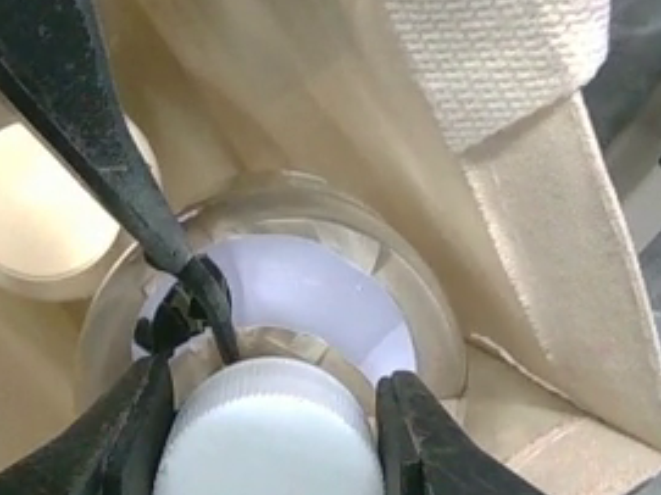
How far away does the spot at pixel <520, 449> sit from the point where this was shot? A rough figure will do. Write numbers in words.
Seven inches
What is the direct line distance between the spot at pixel <332, 13> and the spot at pixel <520, 449>? A rough figure will do. Write numbers in words.
Three inches
Looking at this photo, what's the depth of the spot at pixel <376, 466>? A rough figure will do. Write numbers in words.
Five inches
Let me know the depth of the spot at pixel <637, 32>. A rough figure will do. Write numbers in words.
Nineteen inches
Seen from the camera, which is farther off, the spot at pixel <630, 371> or the spot at pixel <279, 469>?
The spot at pixel <630, 371>
Distance from the spot at pixel <630, 371> to the spot at pixel <279, 469>? A rough figure will do. Write numbers in words.
Three inches
What distance is the spot at pixel <332, 13> from the camera at? A rough figure will do. Write numbers in words.
Seven inches
